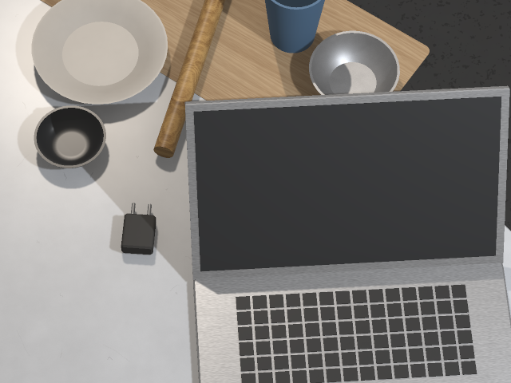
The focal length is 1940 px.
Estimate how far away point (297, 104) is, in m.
2.13
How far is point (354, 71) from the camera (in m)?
2.37
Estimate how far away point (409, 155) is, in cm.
216.6
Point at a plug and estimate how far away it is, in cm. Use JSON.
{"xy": [138, 232], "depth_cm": 223.9}
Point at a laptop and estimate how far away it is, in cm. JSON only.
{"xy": [350, 237], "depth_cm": 220.8}
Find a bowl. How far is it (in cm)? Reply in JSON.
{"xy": [69, 136], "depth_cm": 231.6}
